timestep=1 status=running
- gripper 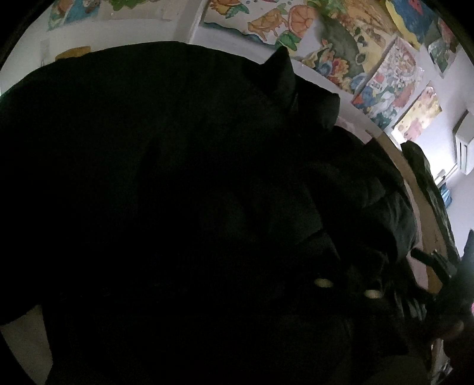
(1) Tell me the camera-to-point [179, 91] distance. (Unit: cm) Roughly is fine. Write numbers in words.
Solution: Sixteen centimetres.
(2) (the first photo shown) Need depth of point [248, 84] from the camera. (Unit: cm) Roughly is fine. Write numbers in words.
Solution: Twenty-three centimetres.
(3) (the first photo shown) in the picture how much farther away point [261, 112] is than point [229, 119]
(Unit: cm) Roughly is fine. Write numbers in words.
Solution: Three centimetres.
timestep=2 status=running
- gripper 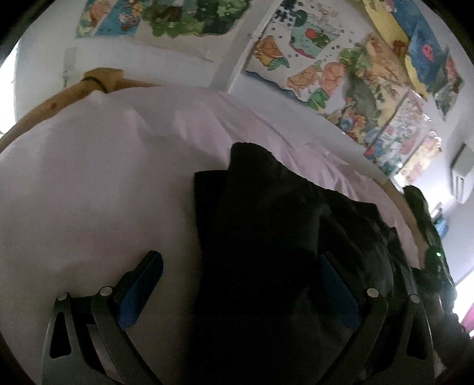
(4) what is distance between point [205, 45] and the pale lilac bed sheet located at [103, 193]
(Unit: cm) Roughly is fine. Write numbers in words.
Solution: Forty-two centimetres.
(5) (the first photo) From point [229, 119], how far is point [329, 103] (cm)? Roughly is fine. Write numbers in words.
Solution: Twenty-six centimetres.
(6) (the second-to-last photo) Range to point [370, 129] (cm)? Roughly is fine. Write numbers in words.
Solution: Fifty-seven centimetres.
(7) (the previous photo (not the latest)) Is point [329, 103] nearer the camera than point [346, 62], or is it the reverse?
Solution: Point [329, 103].
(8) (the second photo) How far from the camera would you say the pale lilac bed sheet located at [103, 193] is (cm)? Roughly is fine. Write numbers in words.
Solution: Eleven centimetres.
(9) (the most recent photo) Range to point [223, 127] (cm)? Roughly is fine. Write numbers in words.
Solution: Twenty-five centimetres.
